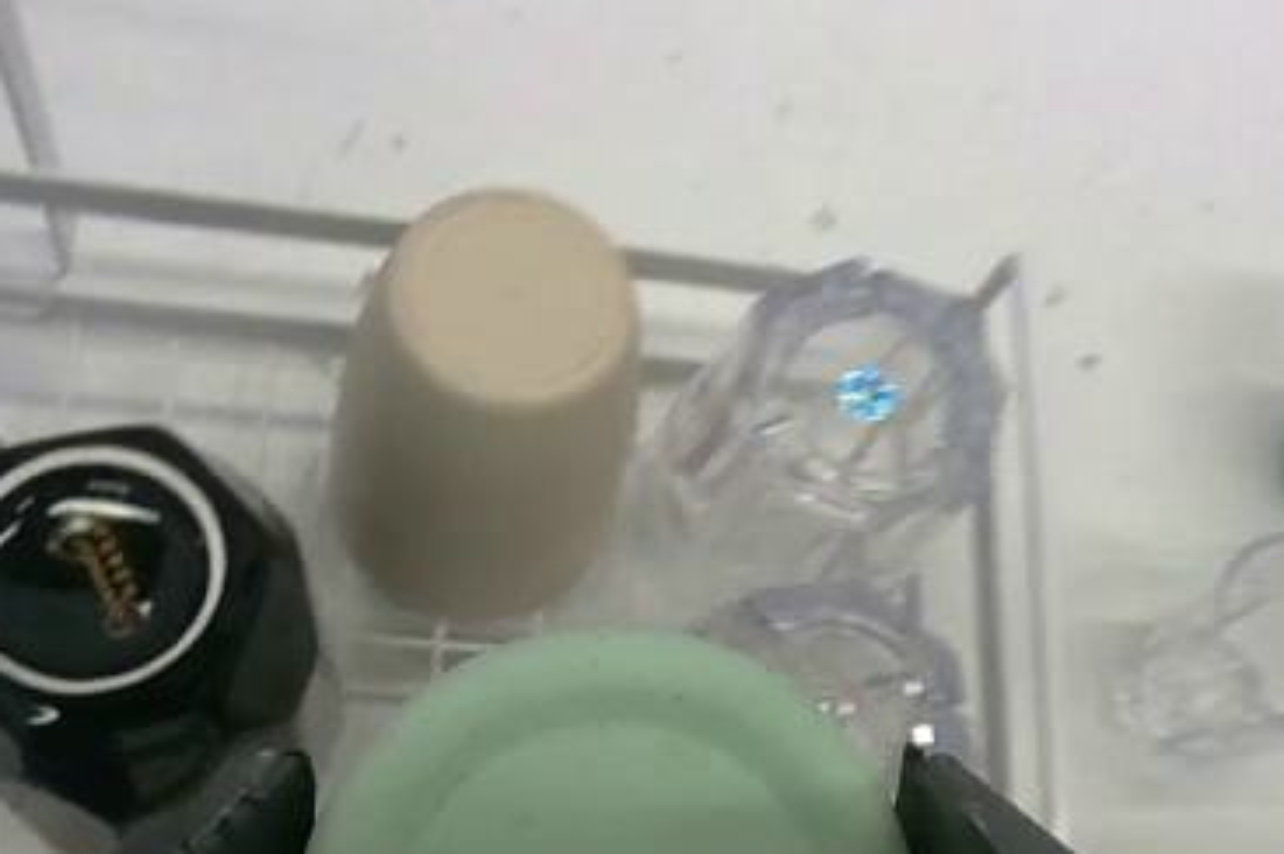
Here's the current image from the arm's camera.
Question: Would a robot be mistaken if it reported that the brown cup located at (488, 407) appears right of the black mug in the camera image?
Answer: no

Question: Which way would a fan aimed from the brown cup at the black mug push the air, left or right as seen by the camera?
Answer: left

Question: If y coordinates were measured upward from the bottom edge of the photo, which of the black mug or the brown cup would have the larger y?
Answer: the brown cup

